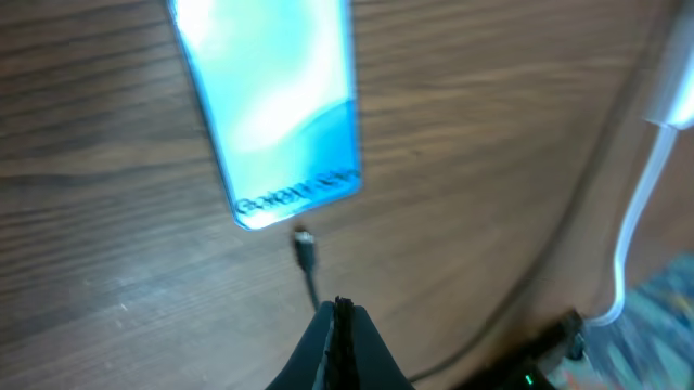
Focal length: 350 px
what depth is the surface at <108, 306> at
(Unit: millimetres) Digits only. 175
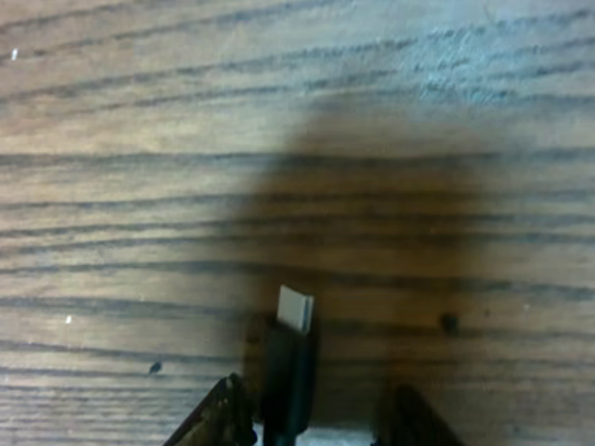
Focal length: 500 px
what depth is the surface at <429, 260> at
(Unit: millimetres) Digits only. 94
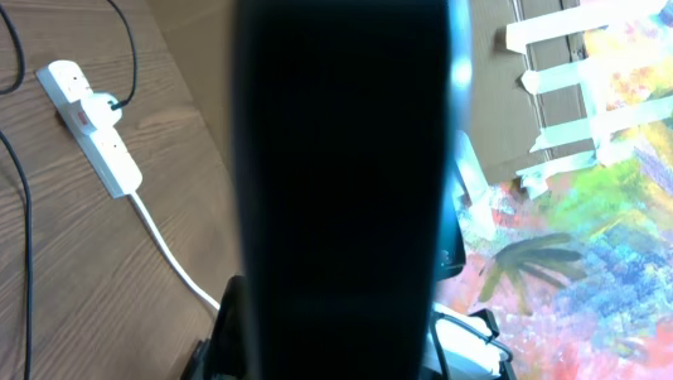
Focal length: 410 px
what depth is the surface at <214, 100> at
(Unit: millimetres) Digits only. 980
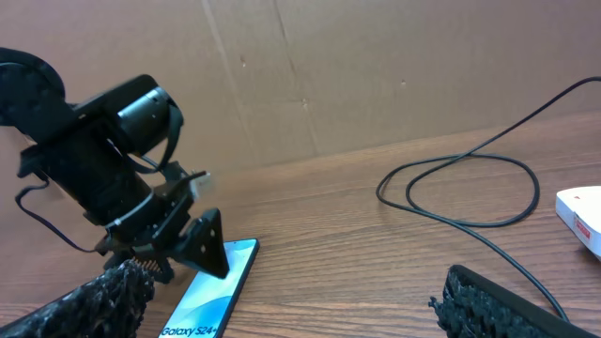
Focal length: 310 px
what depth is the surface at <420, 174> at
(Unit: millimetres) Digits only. 473
